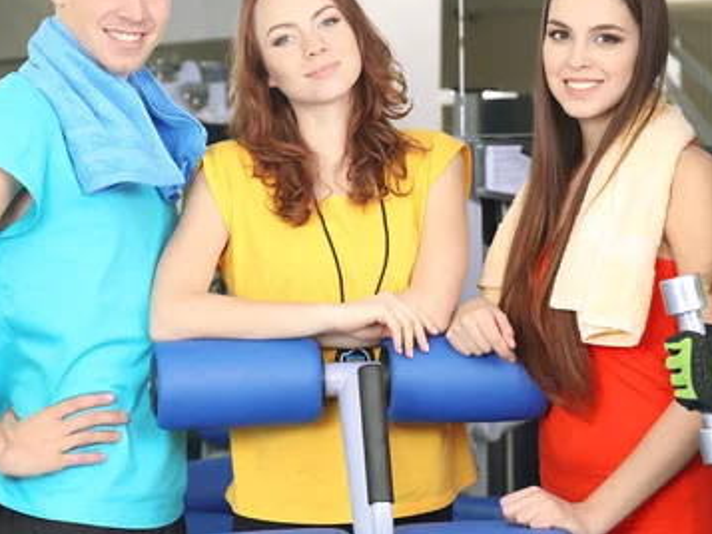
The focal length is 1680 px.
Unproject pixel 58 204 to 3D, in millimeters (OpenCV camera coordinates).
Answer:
(-350, -74, 2004)

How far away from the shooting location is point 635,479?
2018 millimetres

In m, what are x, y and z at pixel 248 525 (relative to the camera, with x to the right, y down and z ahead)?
(-0.13, 0.32, 2.10)

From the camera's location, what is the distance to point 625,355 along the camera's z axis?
82.3 inches

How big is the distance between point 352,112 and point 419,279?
0.24 m

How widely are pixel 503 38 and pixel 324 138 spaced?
2.75 meters

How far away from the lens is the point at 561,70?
2.12 meters

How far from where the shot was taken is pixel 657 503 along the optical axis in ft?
6.79

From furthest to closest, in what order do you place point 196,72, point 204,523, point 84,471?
point 196,72 → point 204,523 → point 84,471

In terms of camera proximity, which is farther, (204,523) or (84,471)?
(204,523)

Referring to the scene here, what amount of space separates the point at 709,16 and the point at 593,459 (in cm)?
346

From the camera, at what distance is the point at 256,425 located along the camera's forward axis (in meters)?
2.02

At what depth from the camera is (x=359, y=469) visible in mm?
1869

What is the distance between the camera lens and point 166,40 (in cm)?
443

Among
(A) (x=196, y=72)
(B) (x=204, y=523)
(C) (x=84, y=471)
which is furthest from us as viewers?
(A) (x=196, y=72)

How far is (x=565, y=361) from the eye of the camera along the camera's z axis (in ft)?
6.80

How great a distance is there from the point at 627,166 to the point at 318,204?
388 mm

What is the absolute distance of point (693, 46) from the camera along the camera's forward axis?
17.5 ft

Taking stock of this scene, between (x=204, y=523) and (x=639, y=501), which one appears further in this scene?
(x=204, y=523)

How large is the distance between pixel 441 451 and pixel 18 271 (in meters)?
0.57

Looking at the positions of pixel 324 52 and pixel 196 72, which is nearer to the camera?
pixel 324 52

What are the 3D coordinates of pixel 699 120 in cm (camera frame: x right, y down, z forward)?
(110, -47, 536)

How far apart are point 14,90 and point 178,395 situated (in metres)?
0.43
